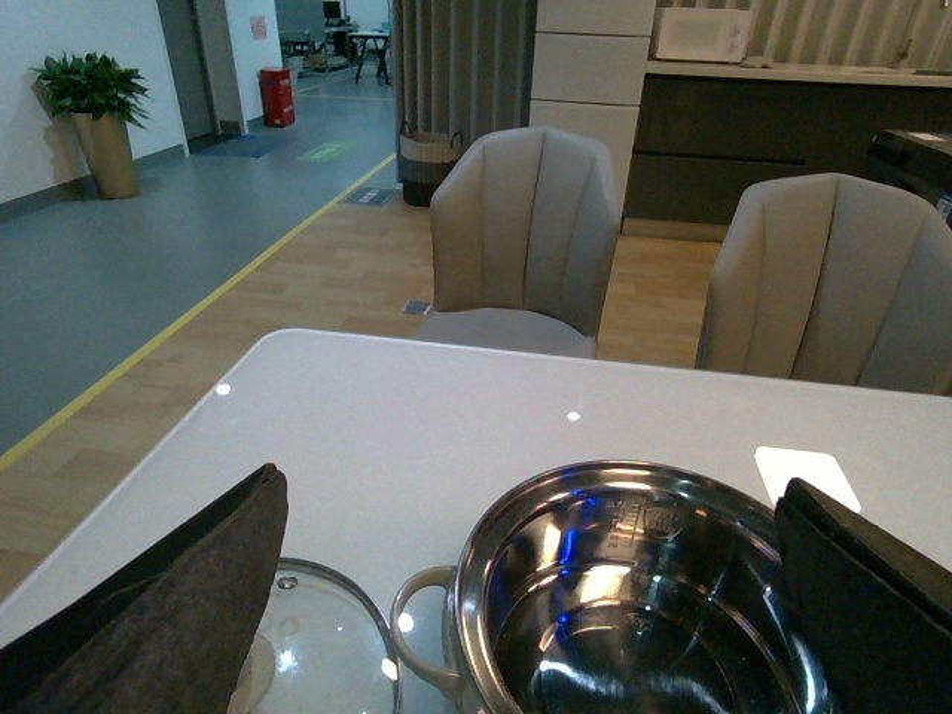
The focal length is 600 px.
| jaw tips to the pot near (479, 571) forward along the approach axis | 16.6 centimeters |
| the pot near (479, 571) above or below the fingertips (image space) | Below |
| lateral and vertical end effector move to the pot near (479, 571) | Left: 0.6 centimeters; down: 21.2 centimeters |
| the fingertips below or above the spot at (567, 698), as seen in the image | Above |
